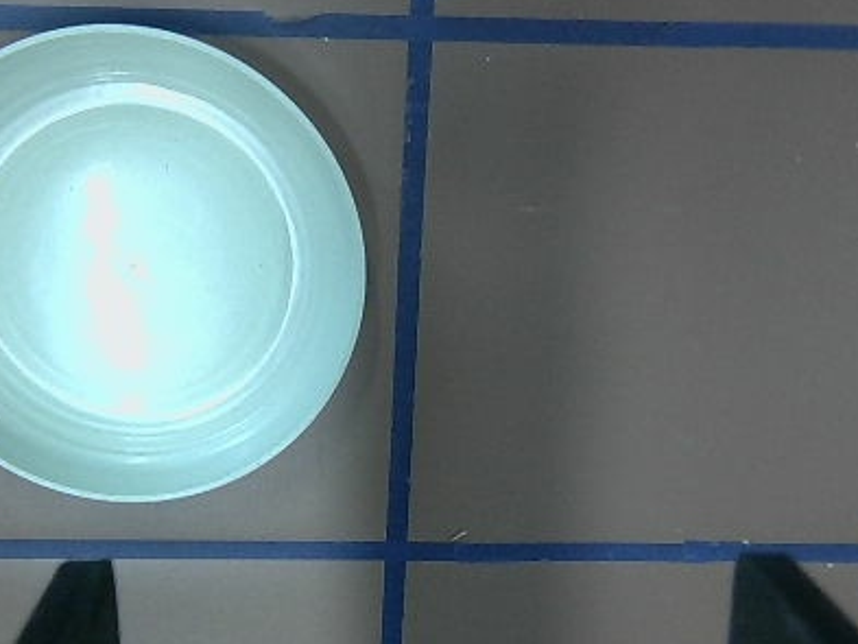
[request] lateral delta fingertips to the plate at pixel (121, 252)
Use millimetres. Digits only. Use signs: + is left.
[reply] 113
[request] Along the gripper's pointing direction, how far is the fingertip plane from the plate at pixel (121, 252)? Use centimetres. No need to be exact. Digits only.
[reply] 28
